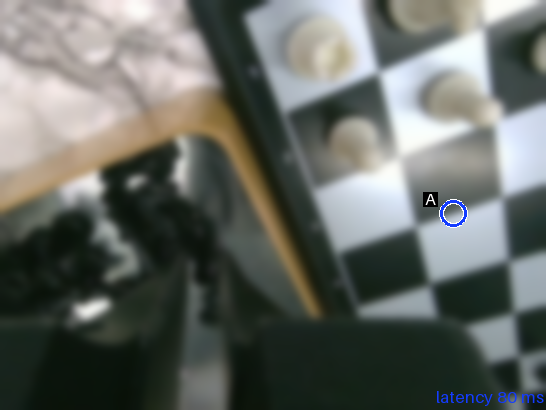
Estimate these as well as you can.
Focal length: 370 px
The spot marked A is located 9.8 centimeters from the end effector's fingertips.
